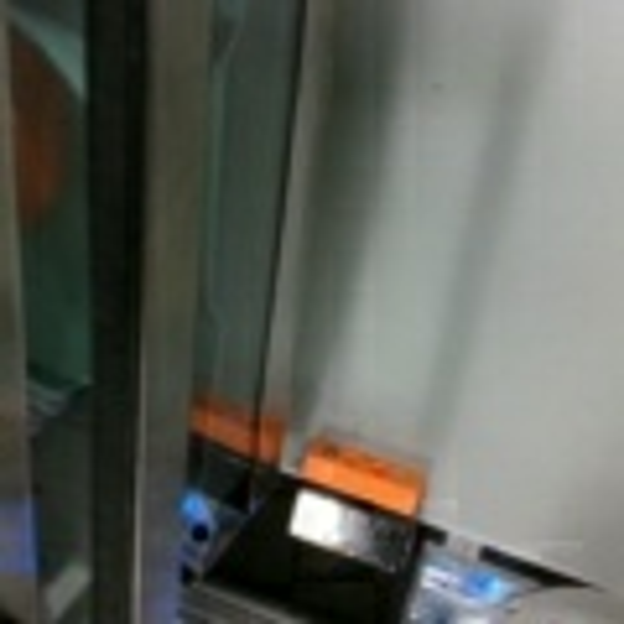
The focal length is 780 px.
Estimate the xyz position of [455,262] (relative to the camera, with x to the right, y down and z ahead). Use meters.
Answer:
(0.049, -0.031, 0.325)

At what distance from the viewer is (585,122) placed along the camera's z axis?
28.7 centimetres

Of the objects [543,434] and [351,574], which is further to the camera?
[351,574]

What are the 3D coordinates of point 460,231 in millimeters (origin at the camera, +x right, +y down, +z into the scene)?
(50, -43, 318)

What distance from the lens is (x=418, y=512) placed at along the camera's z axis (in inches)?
14.89

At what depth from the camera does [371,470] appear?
0.37 meters

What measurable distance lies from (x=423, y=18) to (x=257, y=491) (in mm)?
207

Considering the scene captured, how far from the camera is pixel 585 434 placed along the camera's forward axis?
338 mm

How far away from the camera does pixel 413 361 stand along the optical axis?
34.9 centimetres

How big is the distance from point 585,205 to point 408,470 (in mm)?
146

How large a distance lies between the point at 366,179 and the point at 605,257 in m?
0.10

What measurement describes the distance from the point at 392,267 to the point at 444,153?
5.3 cm

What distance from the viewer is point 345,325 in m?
0.35

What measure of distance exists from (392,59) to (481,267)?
88 millimetres

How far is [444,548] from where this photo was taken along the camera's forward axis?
51.9 cm

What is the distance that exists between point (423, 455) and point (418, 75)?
6.61 inches

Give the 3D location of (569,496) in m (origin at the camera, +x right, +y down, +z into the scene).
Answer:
(0.103, 0.071, 0.352)

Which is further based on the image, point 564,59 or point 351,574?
point 351,574

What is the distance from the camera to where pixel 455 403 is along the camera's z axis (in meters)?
0.35

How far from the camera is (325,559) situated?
523mm
